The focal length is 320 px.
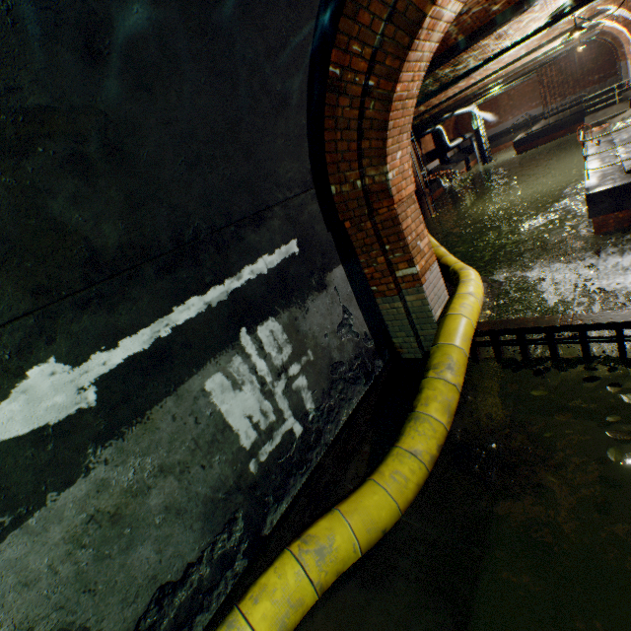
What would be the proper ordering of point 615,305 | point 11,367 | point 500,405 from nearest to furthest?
point 11,367 < point 500,405 < point 615,305

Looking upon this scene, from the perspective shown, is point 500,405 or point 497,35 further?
point 497,35

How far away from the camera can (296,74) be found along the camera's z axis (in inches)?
111

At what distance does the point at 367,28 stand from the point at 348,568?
4.76 meters

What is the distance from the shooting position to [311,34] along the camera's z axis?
107 inches

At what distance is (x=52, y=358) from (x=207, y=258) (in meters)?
1.22

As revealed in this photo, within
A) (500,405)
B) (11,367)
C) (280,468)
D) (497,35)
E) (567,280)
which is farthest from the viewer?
(567,280)

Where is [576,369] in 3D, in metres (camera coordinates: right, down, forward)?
(3.20, 0.66, 3.87)

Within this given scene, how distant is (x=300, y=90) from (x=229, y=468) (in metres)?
3.46

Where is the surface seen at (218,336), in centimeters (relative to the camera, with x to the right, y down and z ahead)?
(-82, 18, 265)

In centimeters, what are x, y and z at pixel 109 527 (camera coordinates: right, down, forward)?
(-131, 135, 201)

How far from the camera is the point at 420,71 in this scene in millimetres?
3320

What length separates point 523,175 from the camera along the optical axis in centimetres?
2914

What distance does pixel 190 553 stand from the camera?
92.5 inches

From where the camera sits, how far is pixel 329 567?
246 centimetres

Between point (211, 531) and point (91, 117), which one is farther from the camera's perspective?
point (211, 531)

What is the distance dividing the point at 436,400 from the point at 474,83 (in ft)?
55.2

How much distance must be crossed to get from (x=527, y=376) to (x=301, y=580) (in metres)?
3.56

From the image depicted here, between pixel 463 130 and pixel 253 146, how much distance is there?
155ft

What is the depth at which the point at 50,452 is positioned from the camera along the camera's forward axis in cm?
182

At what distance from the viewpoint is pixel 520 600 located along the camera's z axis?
7.52ft

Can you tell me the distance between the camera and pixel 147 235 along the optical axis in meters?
2.19

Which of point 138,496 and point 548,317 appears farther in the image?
point 548,317
